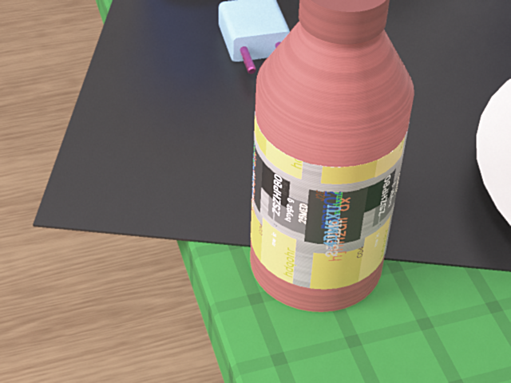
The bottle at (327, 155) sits 13.7 in from the camera.
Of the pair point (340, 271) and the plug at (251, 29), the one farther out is the plug at (251, 29).
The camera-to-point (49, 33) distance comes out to 79.5 in.
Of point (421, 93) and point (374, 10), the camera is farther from point (421, 93).
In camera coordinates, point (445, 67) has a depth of 20.8 in.
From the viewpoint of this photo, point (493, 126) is 18.5 in away.
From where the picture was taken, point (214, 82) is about 20.2 in away.
